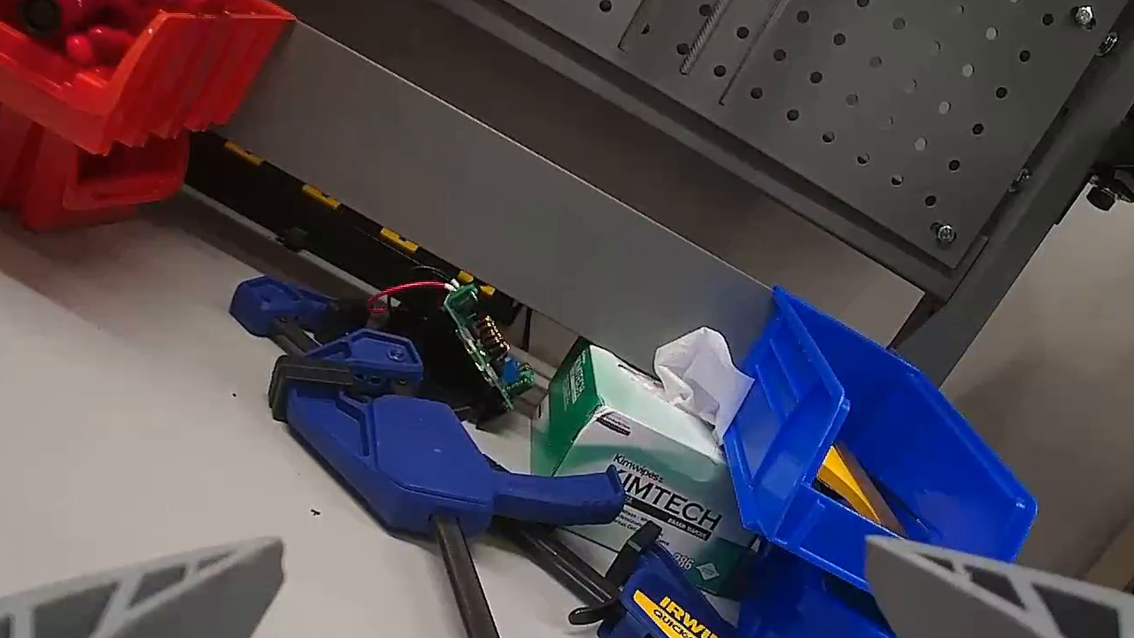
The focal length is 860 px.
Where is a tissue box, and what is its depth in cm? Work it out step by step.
Pixel: (611, 414)
Endpoints: (606, 549), (679, 408)
Size in the image = √((679 − 606)² + (549 − 408)²) = 159 px
Physical size ≈ 8.6 cm
Distance from the camera = focal length × physical size / size in the image = 860 × 8.6 / 159 = 46.5 cm
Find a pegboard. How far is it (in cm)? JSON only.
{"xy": [925, 61], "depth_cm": 49.3}
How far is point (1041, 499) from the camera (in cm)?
70.0
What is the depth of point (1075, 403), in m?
0.68
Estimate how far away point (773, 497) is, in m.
0.36
